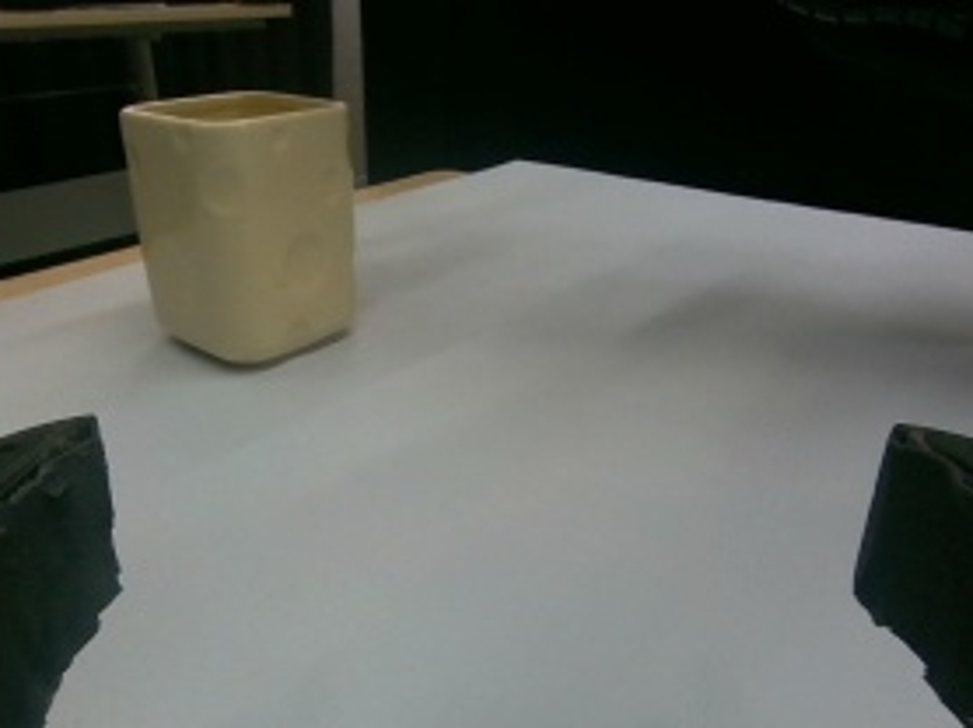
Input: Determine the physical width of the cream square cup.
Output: 10 cm
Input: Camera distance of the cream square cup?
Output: 31 cm
